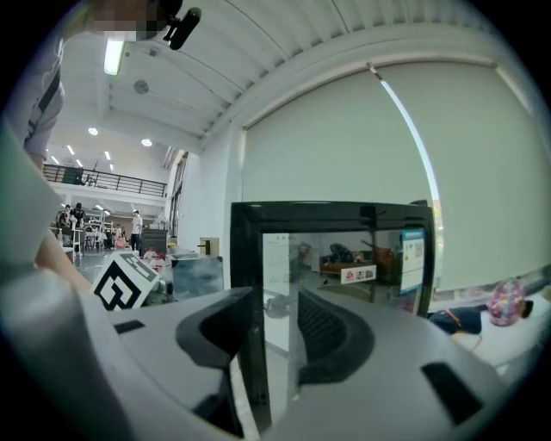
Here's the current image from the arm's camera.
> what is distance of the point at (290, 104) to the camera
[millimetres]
The camera is 1185 millimetres from the point at (290, 104).
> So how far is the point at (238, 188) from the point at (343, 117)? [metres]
About 1.334 metres.
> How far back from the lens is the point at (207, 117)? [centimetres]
Somewhere near 165.0 centimetres.
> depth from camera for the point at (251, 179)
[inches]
Approximately 57.9 inches.
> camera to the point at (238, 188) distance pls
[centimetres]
Close to 155.4 centimetres.
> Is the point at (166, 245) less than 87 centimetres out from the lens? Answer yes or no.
No
